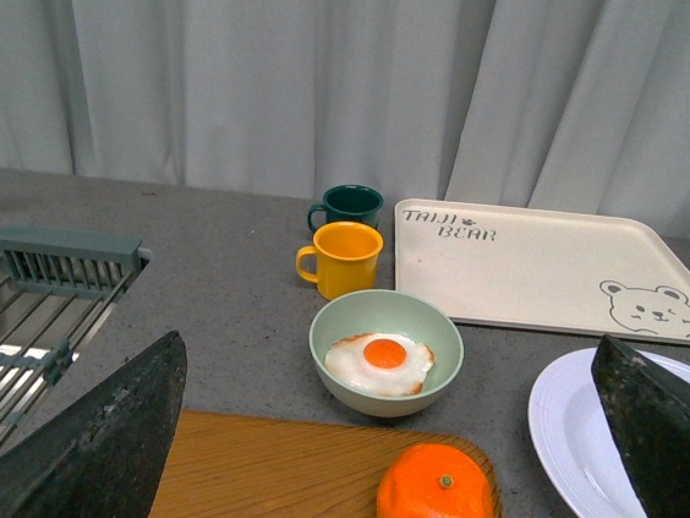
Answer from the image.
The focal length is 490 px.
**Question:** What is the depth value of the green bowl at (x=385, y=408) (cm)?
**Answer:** 38.0

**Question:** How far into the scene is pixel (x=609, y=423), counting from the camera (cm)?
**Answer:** 9.4

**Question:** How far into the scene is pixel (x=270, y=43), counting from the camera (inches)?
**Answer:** 25.2

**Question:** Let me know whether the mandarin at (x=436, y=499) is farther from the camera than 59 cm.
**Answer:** no

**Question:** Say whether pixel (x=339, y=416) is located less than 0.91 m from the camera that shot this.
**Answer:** yes

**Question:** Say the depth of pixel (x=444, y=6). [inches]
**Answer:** 23.3

